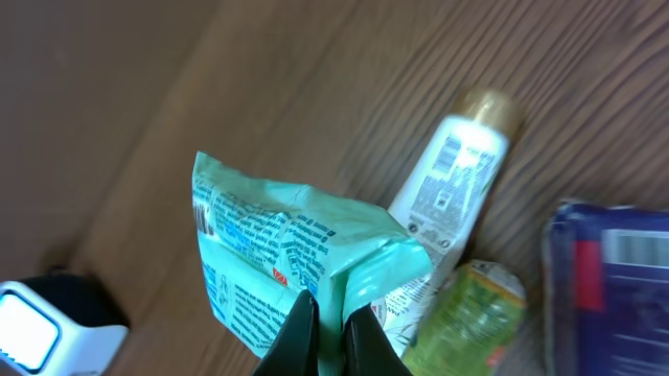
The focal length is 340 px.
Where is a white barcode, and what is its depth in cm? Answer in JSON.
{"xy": [635, 247], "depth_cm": 17.8}
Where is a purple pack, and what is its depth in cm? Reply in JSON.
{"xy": [604, 241], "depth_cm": 18.5}
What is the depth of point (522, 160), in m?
0.257
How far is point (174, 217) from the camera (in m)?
0.403
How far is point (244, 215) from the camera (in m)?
0.124
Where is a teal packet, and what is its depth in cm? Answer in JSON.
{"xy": [291, 239], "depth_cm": 10.2}
